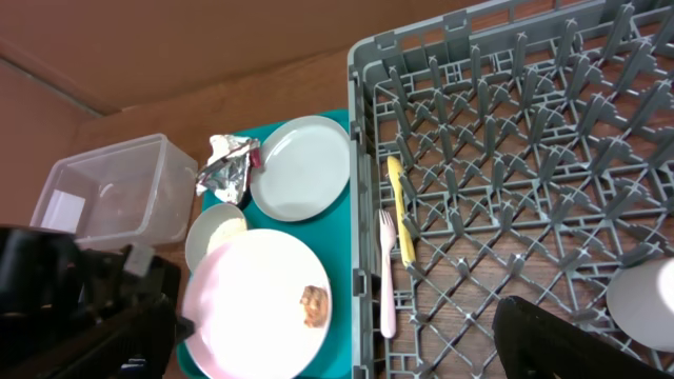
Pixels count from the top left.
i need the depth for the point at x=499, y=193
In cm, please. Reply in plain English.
The distance between the lens and the point at x=499, y=193 is 42.0 cm.
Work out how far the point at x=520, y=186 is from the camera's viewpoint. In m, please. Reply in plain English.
Seen from the camera, the point at x=520, y=186 lies at a depth of 0.418 m.
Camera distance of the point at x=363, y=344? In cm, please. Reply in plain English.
Along the camera's viewing axis, the point at x=363, y=344 is 34.6 cm out.
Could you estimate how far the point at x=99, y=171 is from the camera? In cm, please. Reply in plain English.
The point at x=99, y=171 has a depth from the camera of 71.5 cm.
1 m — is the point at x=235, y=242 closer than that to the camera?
Yes
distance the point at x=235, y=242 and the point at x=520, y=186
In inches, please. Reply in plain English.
The segment joining the point at x=235, y=242 and the point at x=520, y=186 has a length of 15.4 in.
